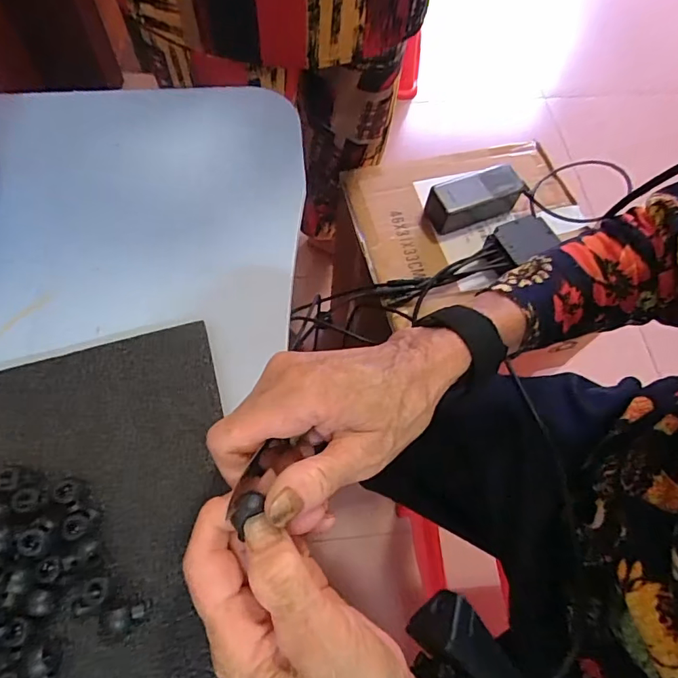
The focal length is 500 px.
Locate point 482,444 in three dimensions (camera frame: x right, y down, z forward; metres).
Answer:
(0.127, 0.093, 0.440)

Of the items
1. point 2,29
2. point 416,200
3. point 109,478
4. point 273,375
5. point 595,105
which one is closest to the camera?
point 273,375

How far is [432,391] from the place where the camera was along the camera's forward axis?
26.0 cm

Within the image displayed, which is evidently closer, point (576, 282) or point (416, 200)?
point (576, 282)

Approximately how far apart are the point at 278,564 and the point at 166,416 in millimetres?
159

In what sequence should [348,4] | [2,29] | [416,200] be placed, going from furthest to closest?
[2,29]
[416,200]
[348,4]

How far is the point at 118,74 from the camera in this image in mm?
1663

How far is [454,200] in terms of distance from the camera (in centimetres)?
68.5

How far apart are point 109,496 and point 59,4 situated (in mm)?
1642

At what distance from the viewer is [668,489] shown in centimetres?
31.6

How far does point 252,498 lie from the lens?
222 millimetres

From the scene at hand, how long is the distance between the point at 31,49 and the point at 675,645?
1966 millimetres

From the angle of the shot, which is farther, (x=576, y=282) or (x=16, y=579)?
(x=576, y=282)

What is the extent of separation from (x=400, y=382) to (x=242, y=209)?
24.0cm

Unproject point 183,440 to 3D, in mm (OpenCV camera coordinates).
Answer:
(-100, 66, 321)

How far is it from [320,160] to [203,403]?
0.69 metres

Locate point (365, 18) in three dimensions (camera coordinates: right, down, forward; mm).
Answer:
(27, -328, 510)

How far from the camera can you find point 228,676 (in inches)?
7.87

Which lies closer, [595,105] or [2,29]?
[2,29]

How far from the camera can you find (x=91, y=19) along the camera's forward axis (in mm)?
1463

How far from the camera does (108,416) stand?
1.074 ft

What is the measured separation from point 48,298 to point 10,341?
0.04 meters

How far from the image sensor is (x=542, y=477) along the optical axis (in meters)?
0.42
